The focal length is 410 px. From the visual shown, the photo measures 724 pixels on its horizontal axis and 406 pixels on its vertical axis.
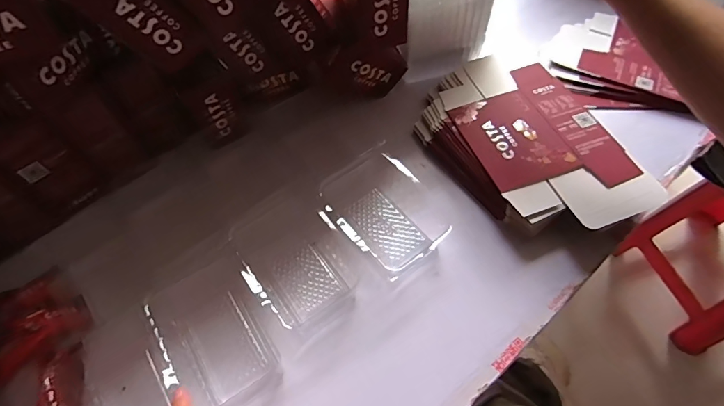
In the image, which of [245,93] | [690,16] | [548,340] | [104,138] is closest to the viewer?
[690,16]

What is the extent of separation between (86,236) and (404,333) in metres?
0.312

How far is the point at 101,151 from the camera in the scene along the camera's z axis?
0.409 m

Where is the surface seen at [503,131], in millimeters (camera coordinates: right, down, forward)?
(149, -75, 430)

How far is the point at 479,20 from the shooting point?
0.476 m

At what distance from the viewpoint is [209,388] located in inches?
13.41

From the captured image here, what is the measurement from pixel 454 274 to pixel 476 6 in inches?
11.74

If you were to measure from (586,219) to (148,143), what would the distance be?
1.483 ft

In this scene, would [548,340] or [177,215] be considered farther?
[548,340]

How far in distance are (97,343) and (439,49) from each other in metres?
0.471

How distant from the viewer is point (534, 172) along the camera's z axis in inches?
15.79

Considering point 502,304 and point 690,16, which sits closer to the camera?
point 690,16

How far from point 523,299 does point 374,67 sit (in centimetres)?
29.3

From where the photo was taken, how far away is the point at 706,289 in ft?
3.653

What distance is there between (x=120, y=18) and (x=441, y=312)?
1.169 feet

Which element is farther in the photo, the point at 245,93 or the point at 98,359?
the point at 245,93

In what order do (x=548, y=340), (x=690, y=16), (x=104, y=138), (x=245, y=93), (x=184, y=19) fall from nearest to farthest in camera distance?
(x=690, y=16) < (x=184, y=19) < (x=104, y=138) < (x=245, y=93) < (x=548, y=340)

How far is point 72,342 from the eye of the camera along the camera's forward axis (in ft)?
1.173

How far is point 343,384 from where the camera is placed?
1.123 feet

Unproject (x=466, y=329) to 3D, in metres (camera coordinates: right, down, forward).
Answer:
(0.093, 0.112, 0.362)

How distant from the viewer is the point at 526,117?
436 millimetres

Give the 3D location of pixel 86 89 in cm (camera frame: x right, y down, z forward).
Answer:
(-24.0, -9.9, 35.7)

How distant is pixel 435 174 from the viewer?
45.4 centimetres
